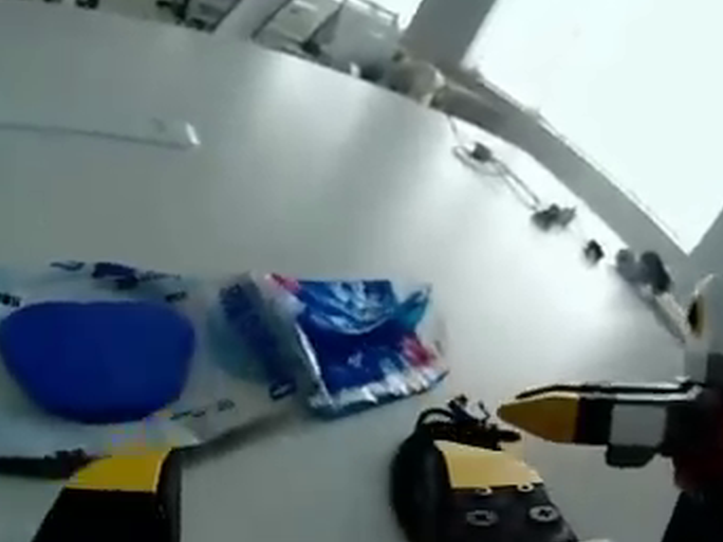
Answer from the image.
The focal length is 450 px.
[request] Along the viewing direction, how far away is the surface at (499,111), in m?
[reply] about 2.325 m
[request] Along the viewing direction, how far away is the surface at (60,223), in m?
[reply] about 0.258 m
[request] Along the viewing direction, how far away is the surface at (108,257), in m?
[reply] about 0.261 m
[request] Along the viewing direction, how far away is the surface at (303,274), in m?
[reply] about 0.357 m
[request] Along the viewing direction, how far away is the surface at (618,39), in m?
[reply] about 1.844 m
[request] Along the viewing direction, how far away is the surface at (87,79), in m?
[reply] about 0.439 m
